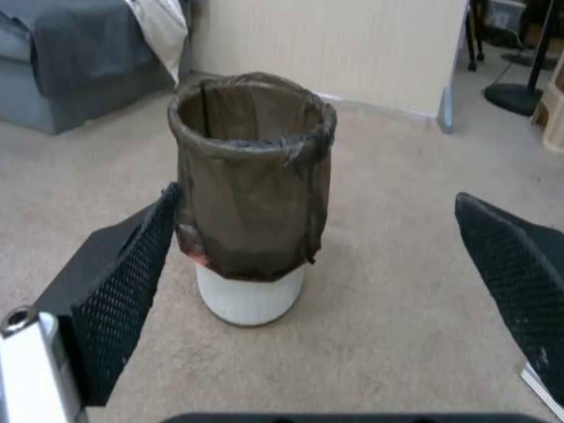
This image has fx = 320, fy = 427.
Tell me the distance from the viewpoint to the trash can near x=250, y=195. (Unit: mm) 410
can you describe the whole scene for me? a white bin lined with a dark plastic bag stands on a beige carpeted floor, with dark textured gripper fingers reaching in from the left and right. behind it there's a pale panel, something covered in grey-blue fabric at the upper left, and a dark round stand base at the upper right.
the spot at x=152, y=33 vs the spot at x=513, y=94, which is further away spot at x=513, y=94
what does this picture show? a gripper's view of a small bin with a dark bag over it, sitting on a carpeted floor.
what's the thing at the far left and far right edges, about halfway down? those are the gripper's dark, textured fingers.
